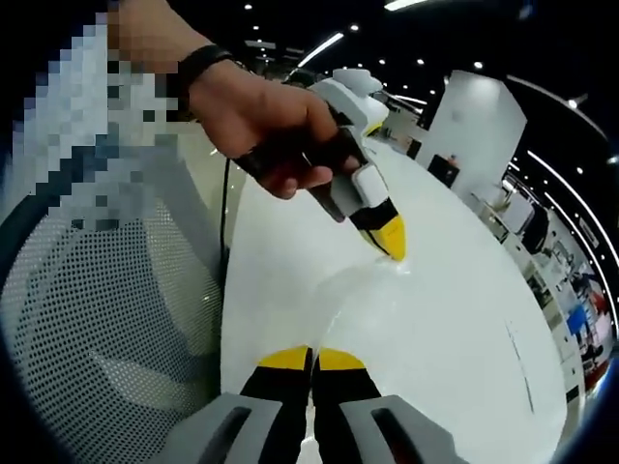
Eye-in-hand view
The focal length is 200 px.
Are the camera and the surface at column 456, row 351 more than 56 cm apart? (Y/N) N
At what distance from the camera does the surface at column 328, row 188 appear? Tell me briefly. I'd say 17.3 cm.
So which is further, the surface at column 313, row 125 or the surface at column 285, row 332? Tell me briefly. I'd go with the surface at column 285, row 332.
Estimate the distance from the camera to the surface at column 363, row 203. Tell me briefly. The surface at column 363, row 203 sits about 16.4 cm away.
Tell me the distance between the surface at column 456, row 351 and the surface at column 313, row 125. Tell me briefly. Somewhere around 35.0 cm.
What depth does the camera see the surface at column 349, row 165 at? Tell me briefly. That's 14.9 cm.
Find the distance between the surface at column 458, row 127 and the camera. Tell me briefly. It's roughly 154.9 cm from the lens.
